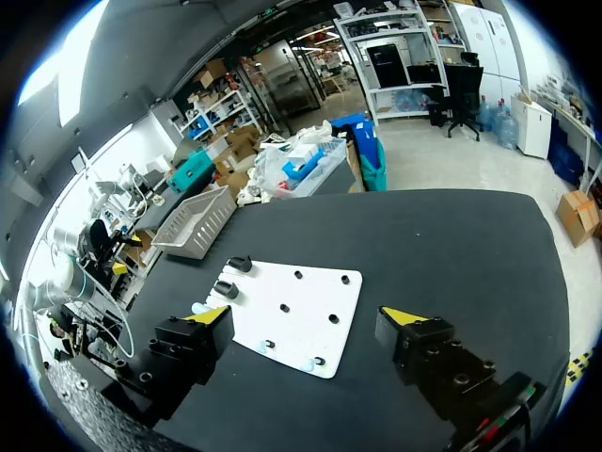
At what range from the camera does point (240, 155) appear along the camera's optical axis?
2.689m

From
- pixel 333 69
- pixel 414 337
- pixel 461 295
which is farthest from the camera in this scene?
pixel 333 69

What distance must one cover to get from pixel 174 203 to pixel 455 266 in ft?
4.901

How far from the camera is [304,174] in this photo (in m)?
0.770

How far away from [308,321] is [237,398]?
17.5 centimetres

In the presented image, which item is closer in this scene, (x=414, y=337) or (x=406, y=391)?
(x=414, y=337)

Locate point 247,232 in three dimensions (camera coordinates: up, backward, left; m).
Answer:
(0.011, -0.492, 0.146)

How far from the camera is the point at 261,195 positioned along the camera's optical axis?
1009mm

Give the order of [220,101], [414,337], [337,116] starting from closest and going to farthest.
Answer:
[414,337], [220,101], [337,116]

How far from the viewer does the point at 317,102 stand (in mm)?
4203

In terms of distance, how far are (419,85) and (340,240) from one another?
2.760 metres

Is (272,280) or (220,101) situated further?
(220,101)

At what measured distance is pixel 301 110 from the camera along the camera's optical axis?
4.345m

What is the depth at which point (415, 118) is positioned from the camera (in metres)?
2.299

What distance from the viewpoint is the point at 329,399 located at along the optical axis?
0.182 metres

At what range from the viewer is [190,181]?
126.8 cm

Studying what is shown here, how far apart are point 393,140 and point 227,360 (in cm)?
253.9

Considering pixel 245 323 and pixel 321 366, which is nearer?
pixel 321 366

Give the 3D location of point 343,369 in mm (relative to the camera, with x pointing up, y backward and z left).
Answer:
(-166, -204, -48)

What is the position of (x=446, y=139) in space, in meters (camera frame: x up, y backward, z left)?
(1.119, -1.666, -1.634)

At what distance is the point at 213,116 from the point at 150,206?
8.230 ft

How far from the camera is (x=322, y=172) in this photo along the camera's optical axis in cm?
72.4

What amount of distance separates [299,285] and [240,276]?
14.1cm
